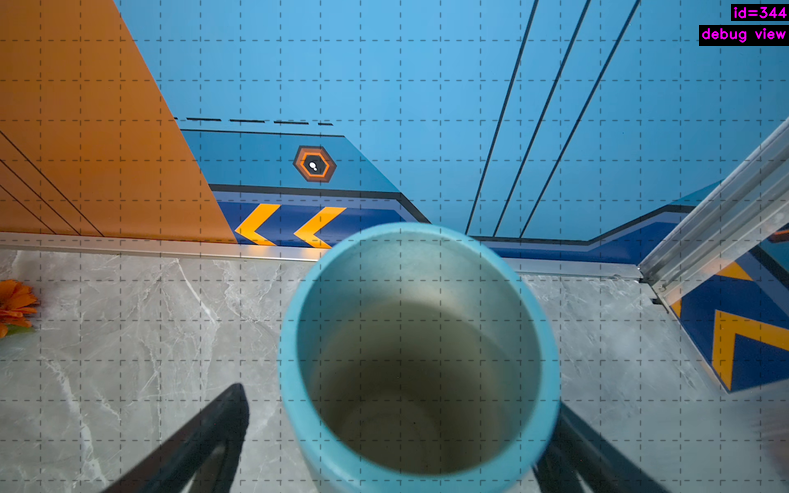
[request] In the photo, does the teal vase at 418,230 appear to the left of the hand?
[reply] no
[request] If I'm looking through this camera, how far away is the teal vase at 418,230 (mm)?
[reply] 88 mm
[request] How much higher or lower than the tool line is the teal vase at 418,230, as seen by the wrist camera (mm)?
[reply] 50 mm up
